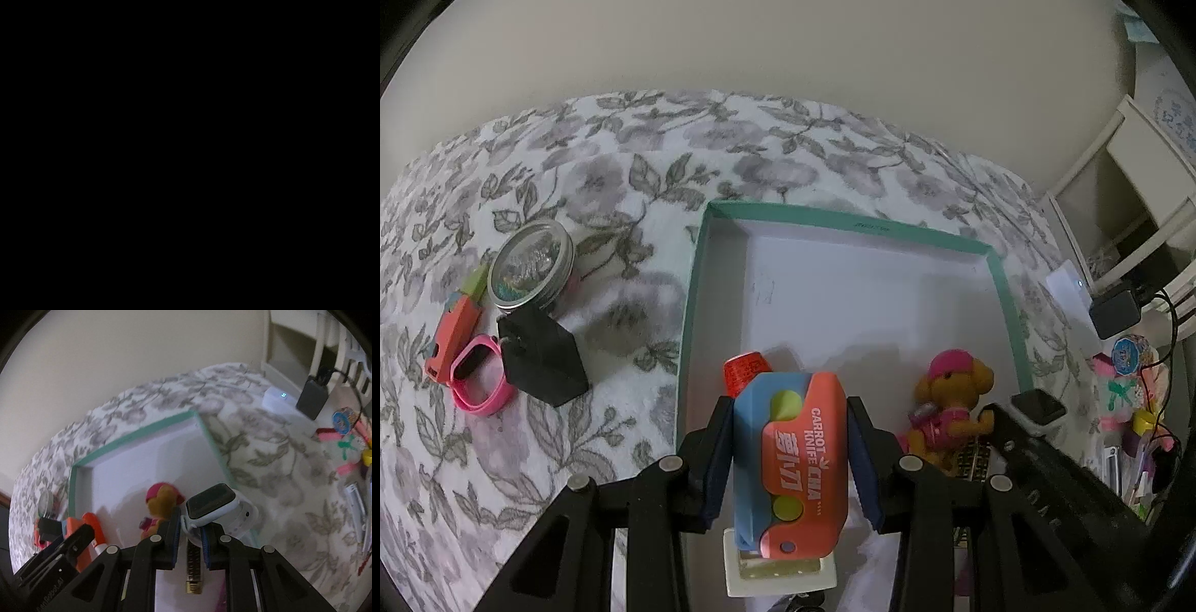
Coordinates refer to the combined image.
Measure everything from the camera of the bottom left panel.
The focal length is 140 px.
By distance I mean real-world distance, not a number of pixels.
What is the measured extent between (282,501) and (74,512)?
0.296 m

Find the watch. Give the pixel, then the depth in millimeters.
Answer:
(211,503), 98 millimeters

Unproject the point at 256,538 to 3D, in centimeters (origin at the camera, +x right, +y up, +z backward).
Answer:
(7.5, -7.1, -13.3)

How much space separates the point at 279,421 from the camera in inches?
7.87

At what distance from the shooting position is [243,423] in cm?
20.6

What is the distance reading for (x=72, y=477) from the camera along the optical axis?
184 mm

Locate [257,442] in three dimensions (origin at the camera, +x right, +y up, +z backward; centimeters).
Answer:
(10.0, 4.7, -18.9)

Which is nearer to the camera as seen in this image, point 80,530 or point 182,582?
point 80,530

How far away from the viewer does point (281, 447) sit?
17.9cm

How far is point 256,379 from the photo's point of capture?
265mm

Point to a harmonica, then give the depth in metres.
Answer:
[194, 570], 0.114 metres

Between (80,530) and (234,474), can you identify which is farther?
(234,474)

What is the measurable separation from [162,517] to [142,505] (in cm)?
5.3

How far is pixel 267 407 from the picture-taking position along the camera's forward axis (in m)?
0.215

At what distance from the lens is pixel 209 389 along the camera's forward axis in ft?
0.848

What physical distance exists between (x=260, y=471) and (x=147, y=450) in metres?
0.163

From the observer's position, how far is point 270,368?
0.293 m

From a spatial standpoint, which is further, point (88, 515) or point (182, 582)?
point (88, 515)

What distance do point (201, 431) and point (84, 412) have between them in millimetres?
390
